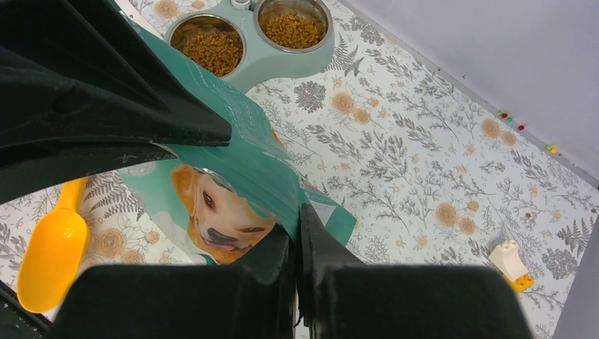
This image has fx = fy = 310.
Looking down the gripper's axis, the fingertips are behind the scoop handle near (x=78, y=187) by 16.8 cm.
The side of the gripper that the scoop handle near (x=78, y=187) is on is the left.
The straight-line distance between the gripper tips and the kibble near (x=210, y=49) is 43.4 cm.
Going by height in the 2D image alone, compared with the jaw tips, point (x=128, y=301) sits lower.
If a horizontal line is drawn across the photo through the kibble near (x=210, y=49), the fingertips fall below it.
